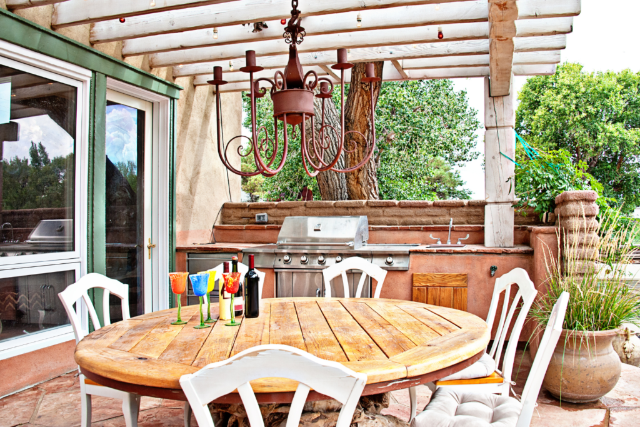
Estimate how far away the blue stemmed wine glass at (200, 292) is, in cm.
186.1
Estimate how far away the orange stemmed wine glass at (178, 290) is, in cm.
186.5
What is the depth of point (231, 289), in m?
1.90
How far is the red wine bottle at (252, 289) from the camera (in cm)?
207.4
